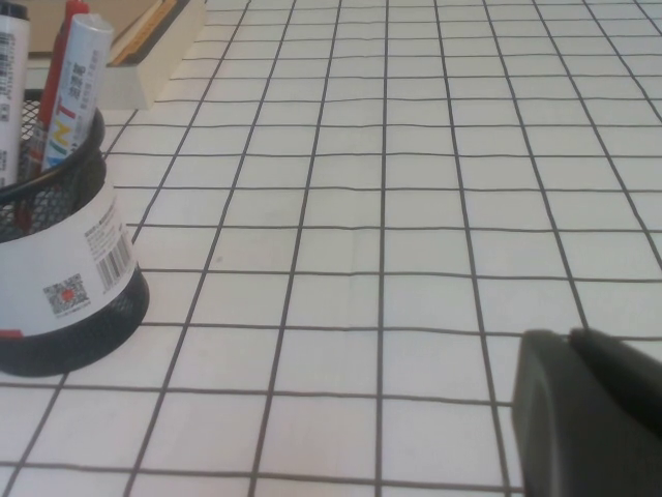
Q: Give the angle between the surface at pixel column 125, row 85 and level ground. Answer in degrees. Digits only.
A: 87
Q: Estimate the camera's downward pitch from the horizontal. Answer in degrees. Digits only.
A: 40
